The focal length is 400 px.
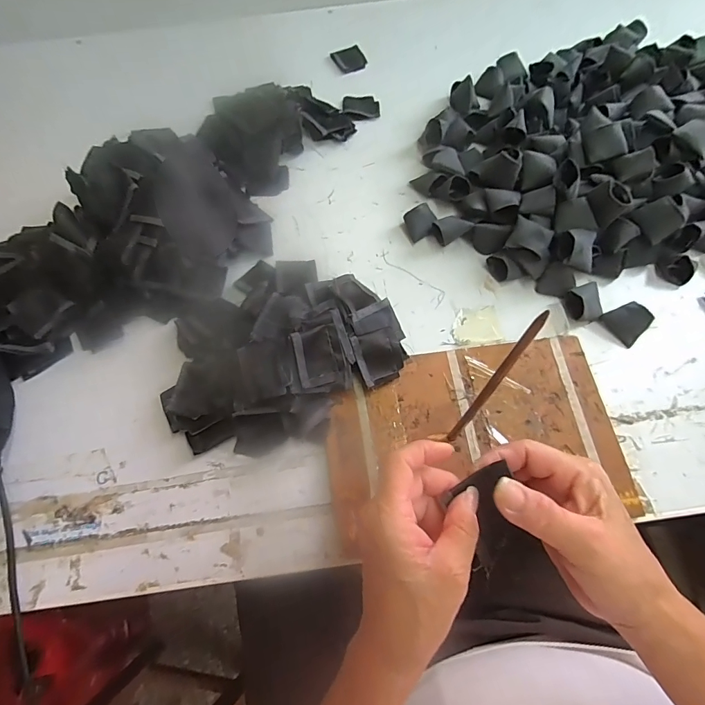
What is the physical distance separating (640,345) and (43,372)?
648 mm

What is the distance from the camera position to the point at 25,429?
412 millimetres

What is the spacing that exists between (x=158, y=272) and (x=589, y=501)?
42.8cm

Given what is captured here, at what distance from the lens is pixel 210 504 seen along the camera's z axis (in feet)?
1.242

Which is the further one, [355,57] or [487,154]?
[355,57]

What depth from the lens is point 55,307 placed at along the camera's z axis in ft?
1.395

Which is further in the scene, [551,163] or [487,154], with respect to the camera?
[487,154]

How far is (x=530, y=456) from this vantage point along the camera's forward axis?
9.90 inches

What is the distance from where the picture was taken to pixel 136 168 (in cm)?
41.4

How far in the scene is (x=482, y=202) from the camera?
470 mm

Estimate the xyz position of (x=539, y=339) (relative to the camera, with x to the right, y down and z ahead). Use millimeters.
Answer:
(199, -14, 427)

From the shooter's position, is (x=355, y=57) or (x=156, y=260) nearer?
(x=156, y=260)

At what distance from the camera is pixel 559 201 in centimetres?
43.6

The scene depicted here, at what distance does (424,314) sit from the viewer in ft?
1.487

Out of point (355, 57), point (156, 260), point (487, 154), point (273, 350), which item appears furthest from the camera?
point (355, 57)

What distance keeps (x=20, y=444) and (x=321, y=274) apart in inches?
14.30

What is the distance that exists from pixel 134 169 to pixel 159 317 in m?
0.156

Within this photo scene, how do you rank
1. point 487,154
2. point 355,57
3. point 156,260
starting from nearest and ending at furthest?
point 156,260 → point 487,154 → point 355,57

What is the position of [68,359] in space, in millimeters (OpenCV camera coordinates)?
(-316, 8, 441)

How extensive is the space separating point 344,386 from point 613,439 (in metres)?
0.260

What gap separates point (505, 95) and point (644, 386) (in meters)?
0.403

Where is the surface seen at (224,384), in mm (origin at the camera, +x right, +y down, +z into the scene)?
(-128, 32, 399)

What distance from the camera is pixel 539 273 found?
0.447 m
